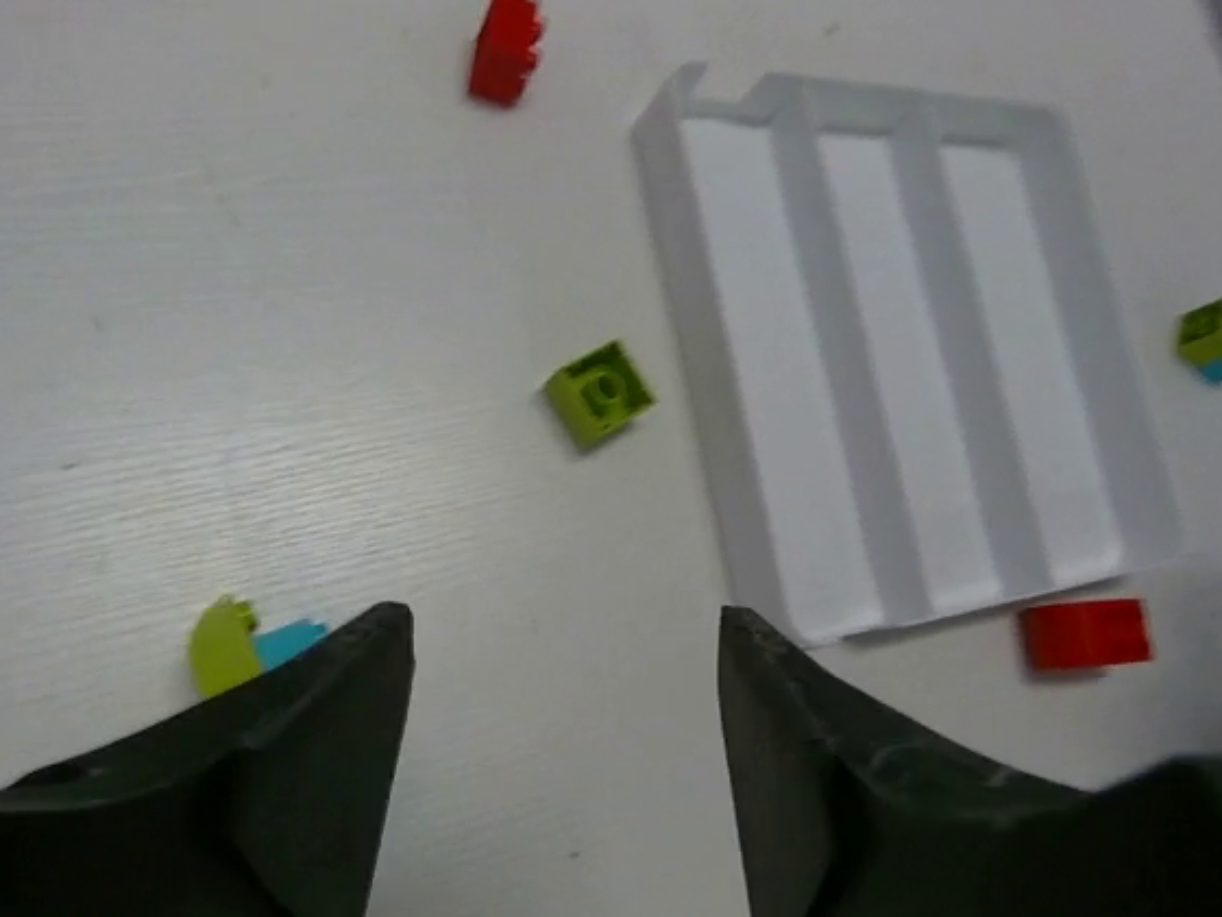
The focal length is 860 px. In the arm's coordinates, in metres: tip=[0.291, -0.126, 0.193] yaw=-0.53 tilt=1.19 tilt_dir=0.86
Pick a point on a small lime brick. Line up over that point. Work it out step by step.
Small lime brick: at (600, 390)
Spot straight below the gripper: (376, 697)
Error right in the image ≈ 0.080 m
Error up in the image ≈ 0.126 m
Image right, in the arm's axes = (cos(yaw), sin(yaw)) = (cos(-0.53), sin(-0.53)) = (0.863, -0.506)
Image up, in the arm's axes = (-sin(yaw), cos(yaw)) = (0.506, 0.863)
Move = error right × image right + error up × image up = 0.080 × (0.863, -0.506) + 0.126 × (0.506, 0.863) = (0.133, 0.068) m
New position = tip + move = (0.291, -0.126) + (0.133, 0.068) = (0.424, -0.058) m
Distance to move = √(0.133² + 0.068²) = 0.149 m
Already lined up (within 0.02 m)? 0.149 ≥ 0.02, so no
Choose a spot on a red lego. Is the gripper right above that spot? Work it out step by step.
Red lego: at (1083, 634)
Spot straight below the gripper: (376, 697)
Error right in the image ≈ 0.328 m
Error up in the image ≈ 0.036 m
Image right, in the arm's axes = (cos(yaw), sin(yaw)) = (cos(-0.53), sin(-0.53)) = (0.863, -0.506)
Image up, in the arm's axes = (-sin(yaw), cos(yaw)) = (0.506, 0.863)
Move = error right × image right + error up × image up = 0.328 × (0.863, -0.506) + 0.036 × (0.506, 0.863) = (0.301, -0.135) m
New position = tip + move = (0.291, -0.126) + (0.301, -0.135) = (0.592, -0.261) m
Distance to move = √(0.301² + (-0.135)²) = 0.330 m
Lined up (within 0.02 m)? 0.330 ≥ 0.02, so no
